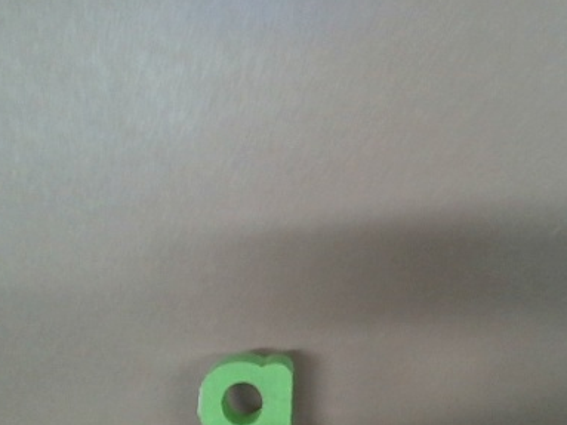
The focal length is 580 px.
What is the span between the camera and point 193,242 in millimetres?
160

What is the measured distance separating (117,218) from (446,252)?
0.298 feet

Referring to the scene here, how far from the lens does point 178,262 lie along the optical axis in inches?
6.33

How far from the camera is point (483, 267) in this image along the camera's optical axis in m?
0.153

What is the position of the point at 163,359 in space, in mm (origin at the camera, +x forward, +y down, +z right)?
(163, 42, -34)

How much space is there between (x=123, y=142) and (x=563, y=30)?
11.9 cm

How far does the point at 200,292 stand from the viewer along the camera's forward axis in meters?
0.161

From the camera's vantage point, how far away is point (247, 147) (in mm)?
157

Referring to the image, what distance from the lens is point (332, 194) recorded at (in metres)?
0.156

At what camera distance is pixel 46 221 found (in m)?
0.164

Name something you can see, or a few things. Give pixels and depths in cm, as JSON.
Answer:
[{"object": "bare brown desk", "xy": [311, 135], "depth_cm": 15.5}]

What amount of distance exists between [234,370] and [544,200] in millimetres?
96

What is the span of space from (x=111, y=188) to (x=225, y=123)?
0.036 meters

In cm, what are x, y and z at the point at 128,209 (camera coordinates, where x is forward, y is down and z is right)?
(16.1, -0.1, -4.3)

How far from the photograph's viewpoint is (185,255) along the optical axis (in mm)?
161
